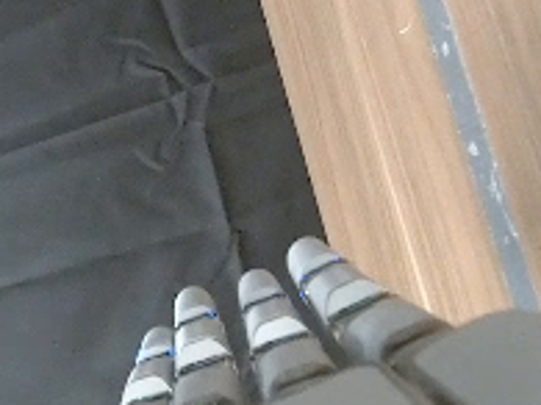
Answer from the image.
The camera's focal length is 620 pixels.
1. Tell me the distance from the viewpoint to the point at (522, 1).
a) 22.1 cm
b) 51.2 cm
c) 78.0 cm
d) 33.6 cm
a)
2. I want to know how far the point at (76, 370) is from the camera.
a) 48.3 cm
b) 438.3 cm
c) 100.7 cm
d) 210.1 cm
a)
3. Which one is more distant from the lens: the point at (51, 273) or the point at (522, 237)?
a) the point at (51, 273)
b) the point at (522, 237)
a)
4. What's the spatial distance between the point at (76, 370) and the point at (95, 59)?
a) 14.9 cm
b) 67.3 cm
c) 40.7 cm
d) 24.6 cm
d)
